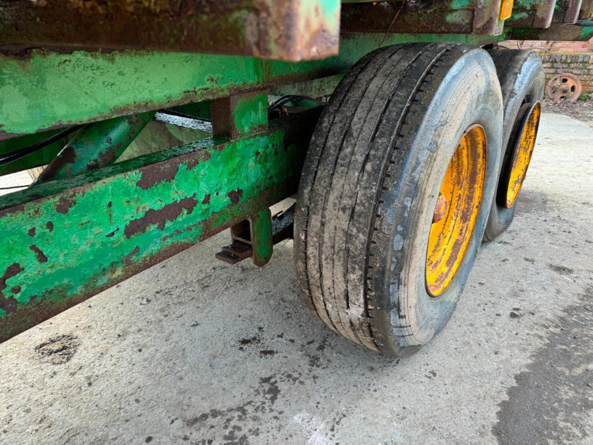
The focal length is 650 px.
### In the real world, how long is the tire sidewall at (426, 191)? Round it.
I'd say 3 feet.

